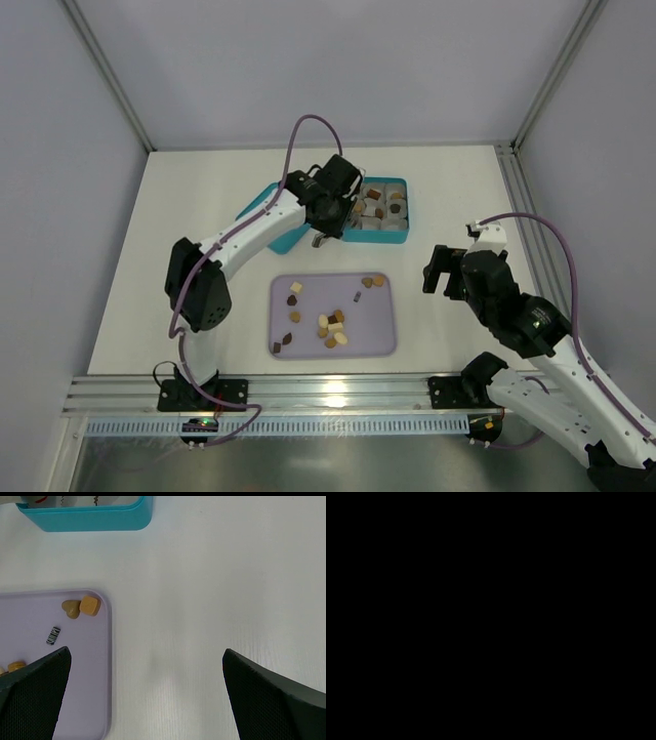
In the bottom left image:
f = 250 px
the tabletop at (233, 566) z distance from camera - 34.7 centimetres
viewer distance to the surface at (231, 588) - 34.3 centimetres
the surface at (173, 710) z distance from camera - 32.7 centimetres
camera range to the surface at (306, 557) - 33.8 centimetres
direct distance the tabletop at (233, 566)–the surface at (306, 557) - 9.4 centimetres
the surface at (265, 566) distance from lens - 34.2 centimetres
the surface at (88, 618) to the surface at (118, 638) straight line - 5.2 centimetres
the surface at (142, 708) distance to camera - 33.1 centimetres
